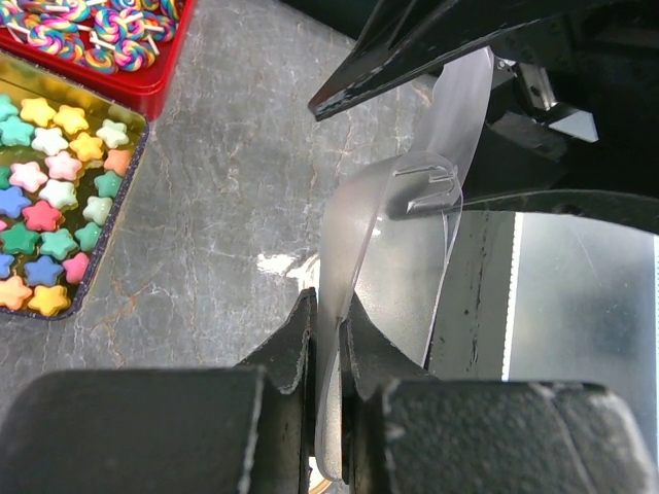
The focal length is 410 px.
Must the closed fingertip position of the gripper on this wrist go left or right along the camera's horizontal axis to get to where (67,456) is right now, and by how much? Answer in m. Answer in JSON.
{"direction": "left", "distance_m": 0.018}

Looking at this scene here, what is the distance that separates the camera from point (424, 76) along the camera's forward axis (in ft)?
1.749

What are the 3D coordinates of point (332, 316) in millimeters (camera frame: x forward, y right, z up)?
(112, -1, -19)

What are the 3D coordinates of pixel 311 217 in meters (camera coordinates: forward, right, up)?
(0.426, -0.025, 0.032)

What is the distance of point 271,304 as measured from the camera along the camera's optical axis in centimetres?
39.1

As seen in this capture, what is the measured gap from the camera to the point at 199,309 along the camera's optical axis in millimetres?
361

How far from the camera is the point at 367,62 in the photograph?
14.6 centimetres

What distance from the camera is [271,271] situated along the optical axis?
0.396m

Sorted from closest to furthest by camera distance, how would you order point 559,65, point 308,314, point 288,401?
point 288,401
point 308,314
point 559,65

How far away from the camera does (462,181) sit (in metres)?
0.174

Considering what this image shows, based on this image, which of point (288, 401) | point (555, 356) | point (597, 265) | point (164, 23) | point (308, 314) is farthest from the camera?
point (597, 265)

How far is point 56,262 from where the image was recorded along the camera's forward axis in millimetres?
309

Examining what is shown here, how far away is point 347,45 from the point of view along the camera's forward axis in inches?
19.02

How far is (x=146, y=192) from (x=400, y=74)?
0.291 metres

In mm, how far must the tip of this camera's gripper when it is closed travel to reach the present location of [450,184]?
70

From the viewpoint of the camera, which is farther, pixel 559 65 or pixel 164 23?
pixel 164 23

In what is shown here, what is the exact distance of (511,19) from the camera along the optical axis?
0.110 m

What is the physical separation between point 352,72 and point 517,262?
477 millimetres

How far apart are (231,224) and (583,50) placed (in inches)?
12.44

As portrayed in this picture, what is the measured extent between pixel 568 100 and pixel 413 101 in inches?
14.88

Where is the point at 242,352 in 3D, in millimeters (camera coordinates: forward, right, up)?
(372, -86, -96)

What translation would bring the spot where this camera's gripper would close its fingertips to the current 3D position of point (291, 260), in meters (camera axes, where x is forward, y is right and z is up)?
(0.259, -0.042, 0.006)

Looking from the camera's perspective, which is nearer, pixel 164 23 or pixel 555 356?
pixel 164 23

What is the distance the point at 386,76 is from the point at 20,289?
304 mm

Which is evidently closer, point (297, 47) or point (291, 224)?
point (291, 224)

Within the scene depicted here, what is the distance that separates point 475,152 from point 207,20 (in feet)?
1.157

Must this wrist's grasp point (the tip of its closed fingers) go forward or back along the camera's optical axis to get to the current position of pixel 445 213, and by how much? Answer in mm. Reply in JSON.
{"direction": "forward", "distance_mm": 24}
